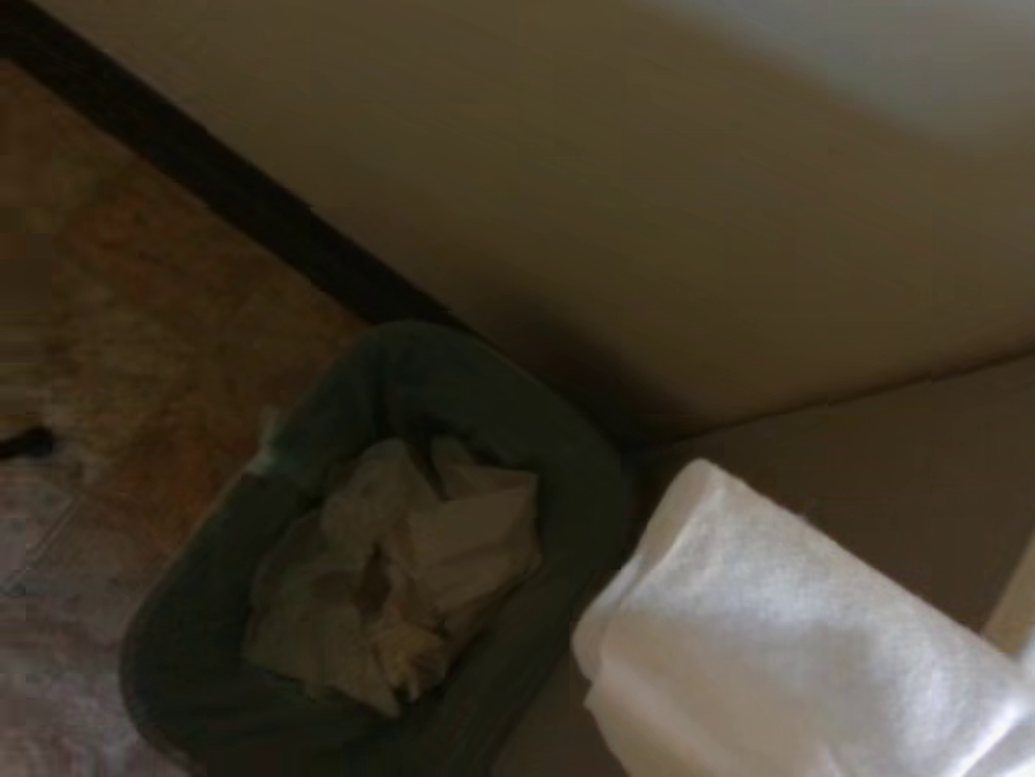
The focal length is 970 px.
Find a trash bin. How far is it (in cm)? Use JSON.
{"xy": [414, 381], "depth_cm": 81.6}
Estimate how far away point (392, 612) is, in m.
0.91
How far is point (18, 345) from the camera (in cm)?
109.9
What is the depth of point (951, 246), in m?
0.40
